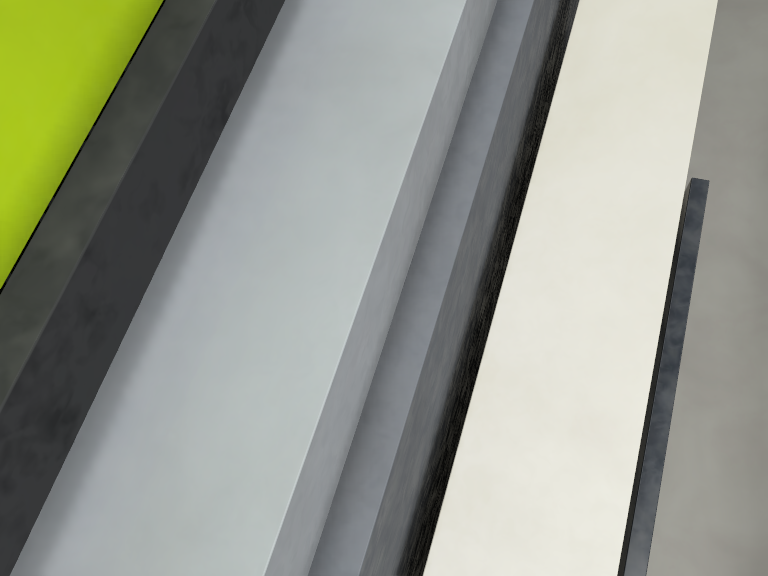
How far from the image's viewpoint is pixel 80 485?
61.1 centimetres

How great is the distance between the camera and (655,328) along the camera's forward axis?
100.9cm

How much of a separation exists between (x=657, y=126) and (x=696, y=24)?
23.6cm

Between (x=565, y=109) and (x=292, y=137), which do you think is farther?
(x=565, y=109)

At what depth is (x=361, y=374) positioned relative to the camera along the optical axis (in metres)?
0.717

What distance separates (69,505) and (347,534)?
268 mm

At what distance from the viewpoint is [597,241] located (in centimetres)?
107.8

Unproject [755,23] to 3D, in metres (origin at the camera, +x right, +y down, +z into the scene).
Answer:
(1.713, -1.220, 3.164)

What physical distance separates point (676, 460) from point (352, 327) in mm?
2167

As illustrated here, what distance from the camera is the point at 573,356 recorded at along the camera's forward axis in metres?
1.008

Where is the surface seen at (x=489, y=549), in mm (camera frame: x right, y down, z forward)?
(141, 349, 916)

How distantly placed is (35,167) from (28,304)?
10.7cm

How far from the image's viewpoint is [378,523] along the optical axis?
0.729 meters

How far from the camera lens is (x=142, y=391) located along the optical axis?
0.640 m

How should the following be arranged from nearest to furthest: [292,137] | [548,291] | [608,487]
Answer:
[292,137]
[608,487]
[548,291]

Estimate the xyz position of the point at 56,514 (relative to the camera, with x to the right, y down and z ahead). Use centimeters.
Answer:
(-28.8, 19.9, 60.3)

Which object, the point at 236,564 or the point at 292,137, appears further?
the point at 292,137

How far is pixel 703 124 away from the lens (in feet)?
9.784

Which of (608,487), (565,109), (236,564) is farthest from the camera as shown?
(565,109)

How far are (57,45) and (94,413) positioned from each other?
1.060 ft

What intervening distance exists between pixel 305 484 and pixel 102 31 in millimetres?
423

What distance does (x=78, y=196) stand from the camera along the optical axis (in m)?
0.554

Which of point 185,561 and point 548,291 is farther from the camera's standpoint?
point 548,291
